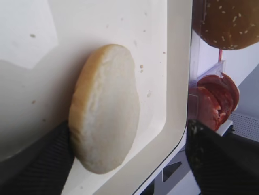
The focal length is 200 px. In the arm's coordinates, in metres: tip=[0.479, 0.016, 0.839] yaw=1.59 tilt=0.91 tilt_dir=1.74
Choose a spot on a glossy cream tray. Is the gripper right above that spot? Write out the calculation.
Glossy cream tray: at (121, 24)
Where the gripper would land: (110, 126)
Error right in the image ≈ 0.043 m
Error up in the image ≈ 0.066 m
Image right, in the arm's axes = (cos(yaw), sin(yaw)) = (cos(1.59), sin(1.59)) = (-0.019, 1.000)
Image up, in the arm's axes = (-sin(yaw), cos(yaw)) = (-1.000, -0.019)
Move = error right × image right + error up × image up = 0.043 × (-0.019, 1.000) + 0.066 × (-1.000, -0.019) = (-0.067, 0.042) m
Target = tip + move = (0.479, 0.016) + (-0.067, 0.042) = (0.412, 0.058) m
Distance to move = √((-0.067)² + 0.042²) = 0.079 m
Lined up (within 0.02 m)? 0.079 ≥ 0.02, so no
